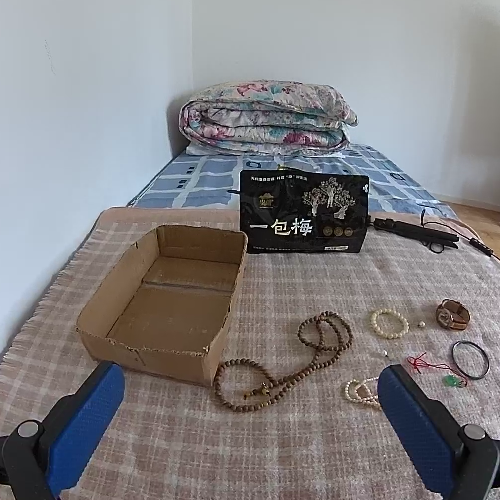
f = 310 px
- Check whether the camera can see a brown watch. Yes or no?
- Yes
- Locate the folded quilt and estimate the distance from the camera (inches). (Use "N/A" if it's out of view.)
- x=266, y=114, 44 inches
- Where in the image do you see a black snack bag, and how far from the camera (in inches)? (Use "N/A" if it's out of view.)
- x=304, y=213, 21 inches
